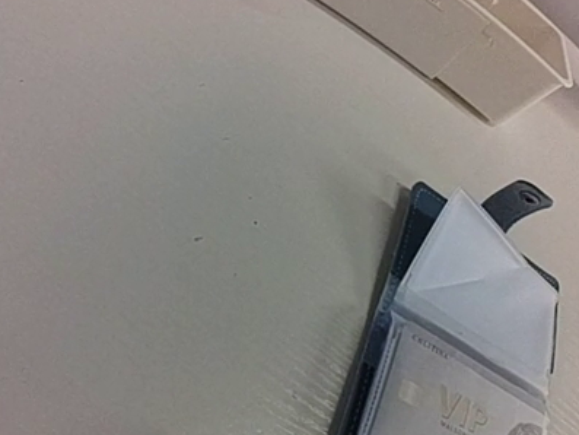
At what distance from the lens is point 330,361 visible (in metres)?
0.177

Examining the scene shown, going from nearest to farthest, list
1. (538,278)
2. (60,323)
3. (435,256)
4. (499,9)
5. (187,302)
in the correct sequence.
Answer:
1. (60,323)
2. (187,302)
3. (435,256)
4. (538,278)
5. (499,9)

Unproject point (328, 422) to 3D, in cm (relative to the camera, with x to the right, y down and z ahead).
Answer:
(1.4, 7.2, 16.4)

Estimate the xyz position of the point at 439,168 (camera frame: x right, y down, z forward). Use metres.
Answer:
(0.082, -0.027, 0.265)

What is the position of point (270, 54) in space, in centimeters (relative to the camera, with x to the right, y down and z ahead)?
(-1.0, -8.5, 25.2)

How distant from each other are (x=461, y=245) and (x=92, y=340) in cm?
15.5

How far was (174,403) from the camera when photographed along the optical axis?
0.145m

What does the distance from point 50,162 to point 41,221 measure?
0.025 m

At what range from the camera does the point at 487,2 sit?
334 mm

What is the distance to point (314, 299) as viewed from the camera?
187 mm

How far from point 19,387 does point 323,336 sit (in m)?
0.108

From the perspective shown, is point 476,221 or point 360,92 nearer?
point 476,221

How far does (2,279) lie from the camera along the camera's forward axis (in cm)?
14.0

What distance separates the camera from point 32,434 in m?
0.121

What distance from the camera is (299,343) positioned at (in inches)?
6.90

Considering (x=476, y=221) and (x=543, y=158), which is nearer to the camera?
(x=476, y=221)

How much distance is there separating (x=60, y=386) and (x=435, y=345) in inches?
5.37

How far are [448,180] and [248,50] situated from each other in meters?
0.127

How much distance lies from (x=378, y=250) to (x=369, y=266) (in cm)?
1.0

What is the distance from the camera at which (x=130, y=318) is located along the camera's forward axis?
153 mm

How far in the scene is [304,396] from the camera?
166 millimetres

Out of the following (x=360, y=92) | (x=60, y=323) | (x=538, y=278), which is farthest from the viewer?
(x=360, y=92)

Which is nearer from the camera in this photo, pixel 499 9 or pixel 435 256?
pixel 435 256
